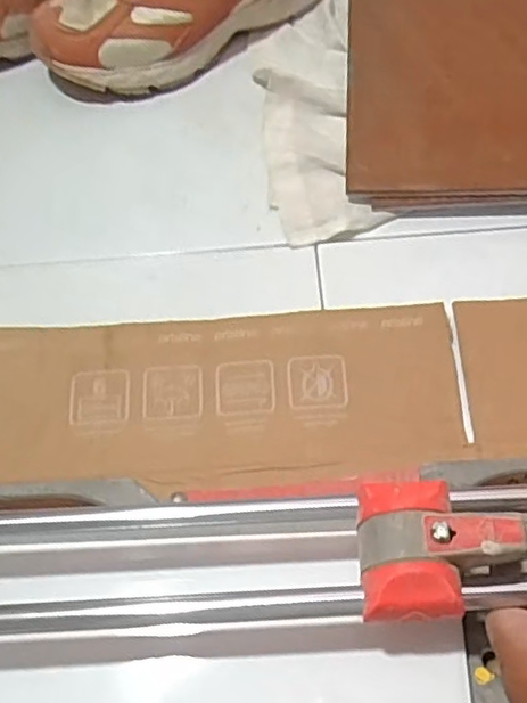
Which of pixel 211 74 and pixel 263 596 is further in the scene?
pixel 211 74

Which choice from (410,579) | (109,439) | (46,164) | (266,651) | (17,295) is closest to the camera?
(410,579)

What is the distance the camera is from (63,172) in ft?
2.095

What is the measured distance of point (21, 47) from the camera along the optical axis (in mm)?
709

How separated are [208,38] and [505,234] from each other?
1.022 feet

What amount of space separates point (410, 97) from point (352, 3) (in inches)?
6.41

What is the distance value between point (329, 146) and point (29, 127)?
264 millimetres

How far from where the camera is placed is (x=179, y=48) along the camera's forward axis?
2.170 ft

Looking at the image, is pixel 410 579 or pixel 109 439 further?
pixel 109 439

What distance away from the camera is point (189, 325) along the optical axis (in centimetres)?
52.8

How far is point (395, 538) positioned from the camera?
33.1 cm

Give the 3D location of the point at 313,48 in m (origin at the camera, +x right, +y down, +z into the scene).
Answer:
(0.049, -0.268, 0.689)

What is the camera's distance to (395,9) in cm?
69.1

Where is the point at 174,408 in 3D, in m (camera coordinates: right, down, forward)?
(-0.059, 0.041, 0.497)

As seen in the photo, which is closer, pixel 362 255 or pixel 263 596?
pixel 263 596

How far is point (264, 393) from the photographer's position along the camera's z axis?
49.7 centimetres

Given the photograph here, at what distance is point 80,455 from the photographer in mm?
485

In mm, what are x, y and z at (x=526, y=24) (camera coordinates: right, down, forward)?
(232, -282, 652)

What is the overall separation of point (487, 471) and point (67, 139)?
0.455 meters

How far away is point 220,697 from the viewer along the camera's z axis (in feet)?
1.196

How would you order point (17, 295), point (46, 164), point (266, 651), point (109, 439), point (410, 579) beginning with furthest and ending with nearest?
point (46, 164)
point (17, 295)
point (109, 439)
point (266, 651)
point (410, 579)

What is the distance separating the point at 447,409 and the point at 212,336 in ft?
0.569

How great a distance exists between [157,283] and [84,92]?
20.5cm
